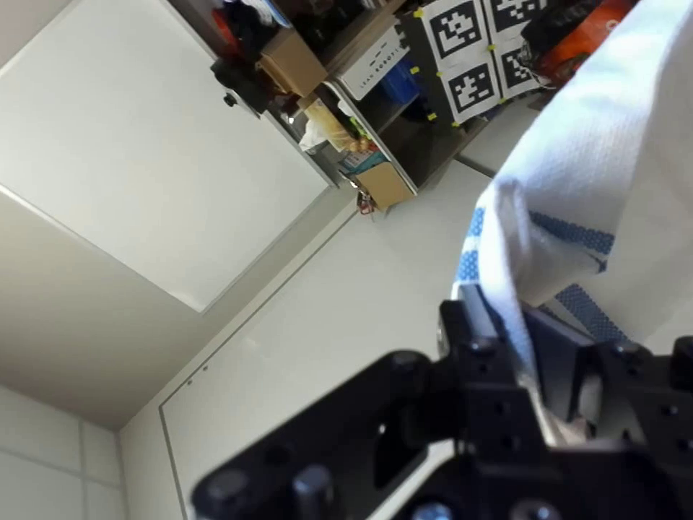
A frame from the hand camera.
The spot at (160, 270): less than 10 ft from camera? Yes.
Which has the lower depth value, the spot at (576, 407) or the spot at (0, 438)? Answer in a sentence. Between the spot at (576, 407) and the spot at (0, 438), the one more in the foreground is the spot at (576, 407).
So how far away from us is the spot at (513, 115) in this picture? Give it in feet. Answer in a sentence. The camera is separated from the spot at (513, 115) by 7.4 ft.
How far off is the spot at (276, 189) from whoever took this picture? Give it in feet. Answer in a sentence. The picture puts the spot at (276, 189) at a depth of 8.1 ft.
